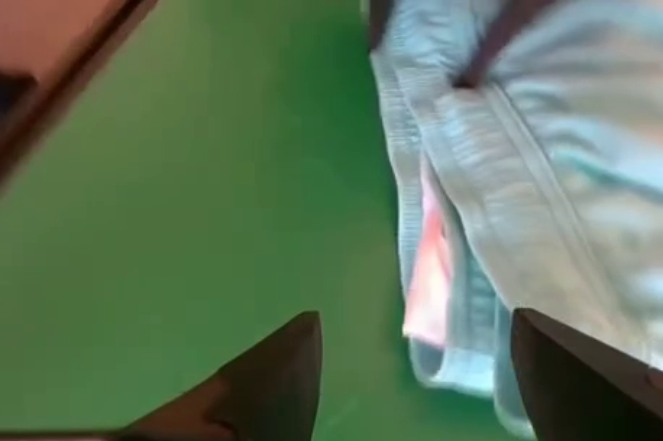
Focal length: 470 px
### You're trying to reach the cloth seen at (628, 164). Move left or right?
My answer: right.

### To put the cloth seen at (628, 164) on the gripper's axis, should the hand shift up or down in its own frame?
It's up.

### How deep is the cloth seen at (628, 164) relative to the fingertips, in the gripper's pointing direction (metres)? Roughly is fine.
It's 0.12 m.

